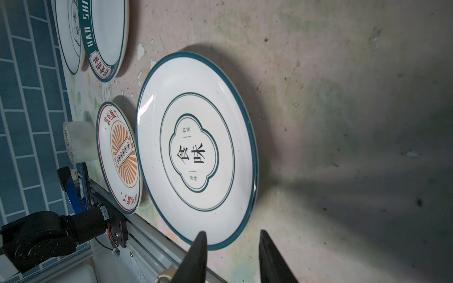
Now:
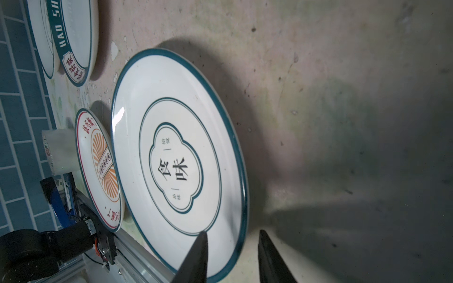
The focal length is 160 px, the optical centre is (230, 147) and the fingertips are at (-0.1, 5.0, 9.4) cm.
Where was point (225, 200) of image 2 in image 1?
[238, 176]
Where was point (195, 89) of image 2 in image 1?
[218, 85]
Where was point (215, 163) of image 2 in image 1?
[230, 146]
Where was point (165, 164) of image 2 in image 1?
[185, 150]
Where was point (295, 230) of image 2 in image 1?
[294, 199]
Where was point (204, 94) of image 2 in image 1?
[226, 89]
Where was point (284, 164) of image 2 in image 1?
[287, 145]
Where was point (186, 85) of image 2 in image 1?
[208, 82]
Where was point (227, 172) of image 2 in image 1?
[241, 153]
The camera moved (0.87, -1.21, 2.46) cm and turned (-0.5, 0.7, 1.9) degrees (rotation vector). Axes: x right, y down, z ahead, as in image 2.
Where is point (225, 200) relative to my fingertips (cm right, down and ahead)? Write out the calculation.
In image 1: (238, 176)
Lens distortion: small
Corrected for the turn = (238, 176) rotated by (0.5, -0.7, -1.9) degrees = (237, 174)
Shift in y = 174 − 200 = -26 px
Pixels from centre = 174 − 147 = 27 px
Depth = (focal length × move down − pixels from centre × move ahead) / shift = (160 × (-1.21) − 27 × 2.46) / (-26) = (-193.6 − 66.42) / (-26) = -260.02 / (-26) = 10.0 cm
Right of the camera ≈ -0.3 cm
Down from the camera ≈ 3.1 cm
Offset = (right, down, depth) − fingertips = (-0.3, 3.1, 10.0) − (-0.1, 5.0, 9.4) = (-0.2, -1.9, 0.6) cm
Between the fingers? maybe
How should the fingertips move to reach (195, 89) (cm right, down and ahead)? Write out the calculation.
In image 1: (218, 85)
Lens distortion: small
Corrected for the turn = (218, 85) rotated by (0.5, -0.7, -1.9) degrees = (214, 84)
Shift in x = 214 − 195 = 19 px
Pixels from centre = 214 − 230 = -16 px
Depth = (focal length × move right − pixels from centre × move ahead) / shift = (160 × 0.87 − (-16) × 2.46) / 19 = (139.2 − (-39.36)) / 19 = 178.56 / 19 = 9.4 cm
Right of the camera ≈ -2.0 cm
Down from the camera ≈ -3.2 cm
Offset = (right, down, depth) − fingertips = (-2.0, -3.2, 9.4) − (-0.1, 5.0, 9.4) = (-1.9, -8.2, 0.0) cm
Between the fingers? no
